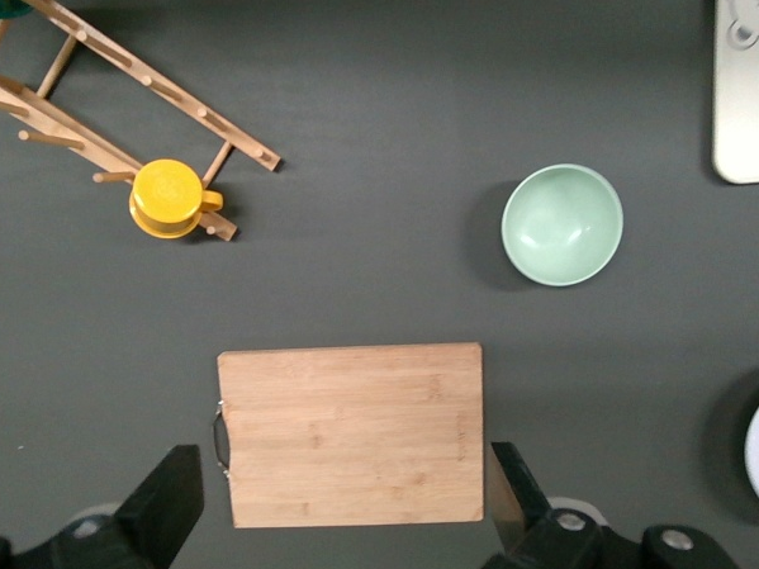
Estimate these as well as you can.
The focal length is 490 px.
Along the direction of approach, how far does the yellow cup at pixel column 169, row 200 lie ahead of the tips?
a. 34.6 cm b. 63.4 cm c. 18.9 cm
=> a.
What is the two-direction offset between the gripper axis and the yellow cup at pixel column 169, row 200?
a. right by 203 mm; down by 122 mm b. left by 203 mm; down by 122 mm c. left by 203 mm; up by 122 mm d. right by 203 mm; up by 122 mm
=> c.
